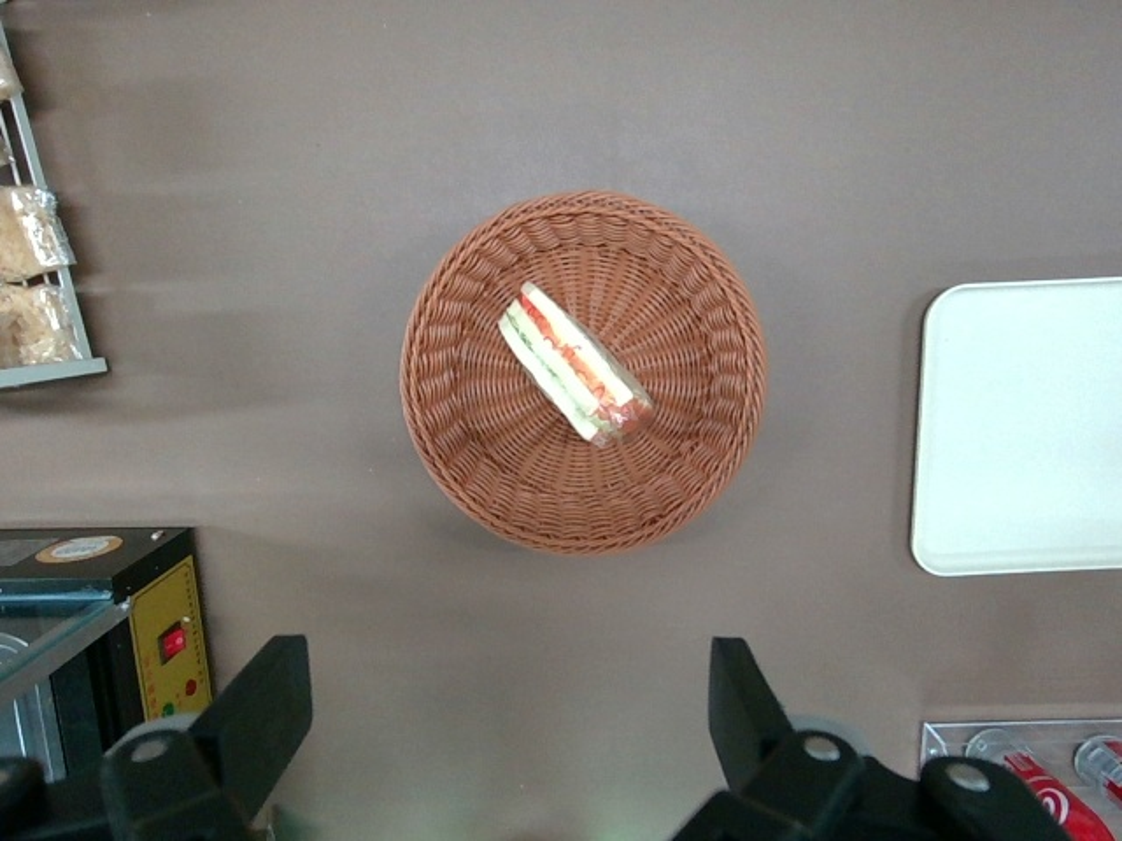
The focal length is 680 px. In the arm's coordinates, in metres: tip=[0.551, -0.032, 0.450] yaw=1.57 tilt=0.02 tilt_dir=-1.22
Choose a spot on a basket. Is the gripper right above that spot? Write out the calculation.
Basket: at (460, 426)
Spot straight below the gripper: (558, 402)
Offset right in the image ≈ -0.085 m
Offset up in the image ≈ -0.018 m
Image right, in the arm's axes = (cos(yaw), sin(yaw)) = (cos(1.57), sin(1.57)) = (0.001, 1.000)
Image up, in the arm's axes = (-sin(yaw), cos(yaw)) = (-1.000, 0.001)
Move = offset right × image right + offset up × image up = -0.085 × (0.001, 1.000) + (-0.018) × (-1.000, 0.001) = (0.018, -0.085) m
Goal = tip + move = (0.551, -0.032) + (0.018, -0.085) = (0.569, -0.117) m
Distance to move = √(0.018² + (-0.085)²) = 0.087 m
Lined up (within 0.02 m)? 0.087 ≥ 0.02, so no
